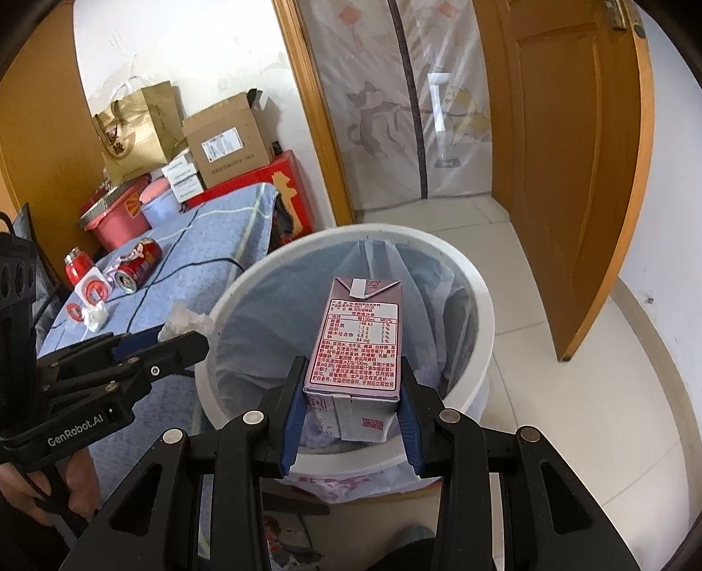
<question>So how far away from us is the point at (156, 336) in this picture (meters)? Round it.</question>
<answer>Roughly 0.15 m from the viewpoint.</answer>
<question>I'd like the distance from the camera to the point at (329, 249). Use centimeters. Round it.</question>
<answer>It's 30 cm away.</answer>
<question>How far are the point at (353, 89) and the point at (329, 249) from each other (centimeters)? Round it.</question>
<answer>Close to 107 cm.</answer>
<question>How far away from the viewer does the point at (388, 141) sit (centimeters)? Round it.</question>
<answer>116 cm or so.</answer>
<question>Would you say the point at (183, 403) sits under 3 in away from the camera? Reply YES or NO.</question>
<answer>NO</answer>
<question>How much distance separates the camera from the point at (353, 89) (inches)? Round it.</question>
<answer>It's about 39 in away.</answer>
